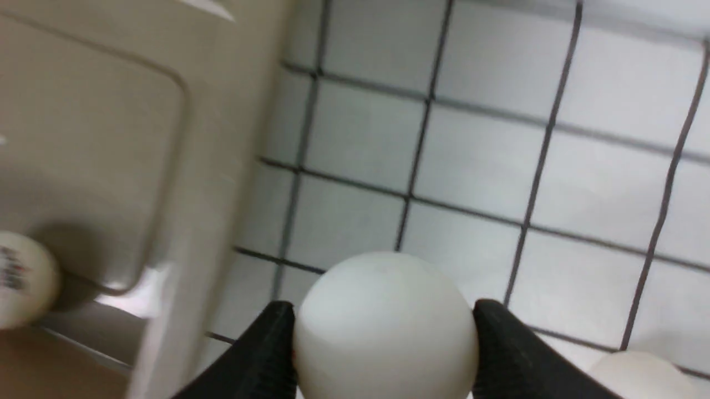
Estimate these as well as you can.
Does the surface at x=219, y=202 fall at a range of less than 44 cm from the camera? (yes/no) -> yes
